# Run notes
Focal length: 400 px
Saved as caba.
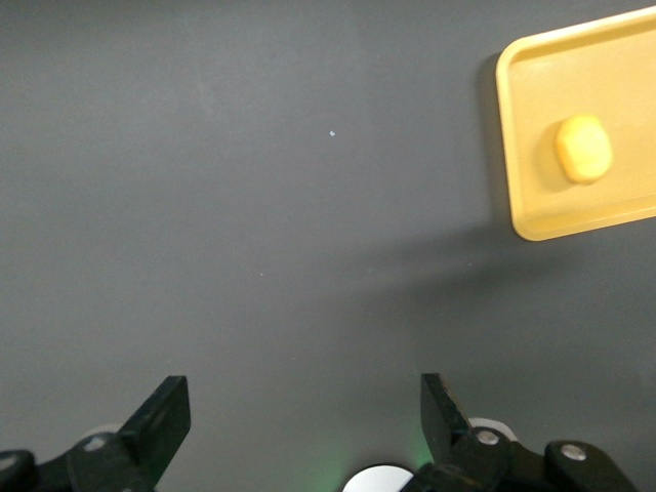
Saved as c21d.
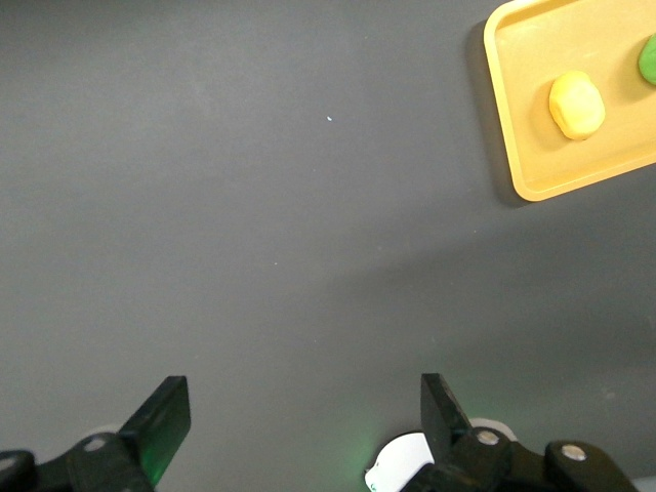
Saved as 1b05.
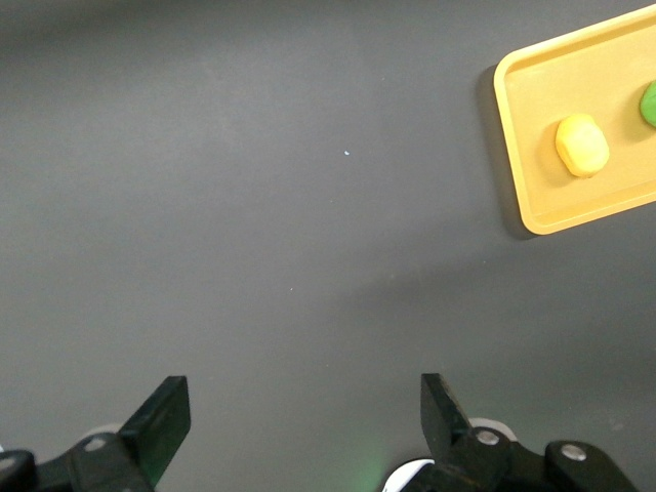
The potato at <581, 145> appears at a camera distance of 21.1 inches.
